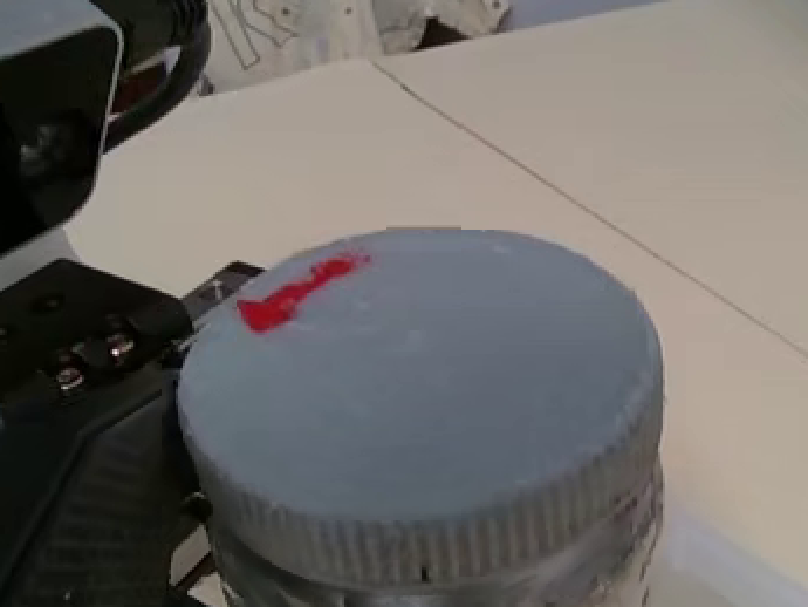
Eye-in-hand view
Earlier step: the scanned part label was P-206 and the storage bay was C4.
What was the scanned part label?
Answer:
The scanned part label was P-206.
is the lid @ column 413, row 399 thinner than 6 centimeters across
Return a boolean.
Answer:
True
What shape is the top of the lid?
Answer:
The top of the lid is round.
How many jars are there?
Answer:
There is one jar.
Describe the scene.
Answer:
A jar with a grey, ridged screw lid stands close to the camera, with a red mark on top of the lid. Black mechanical parts are on the left, and a pale surface with a thin dark line across it lies behind.
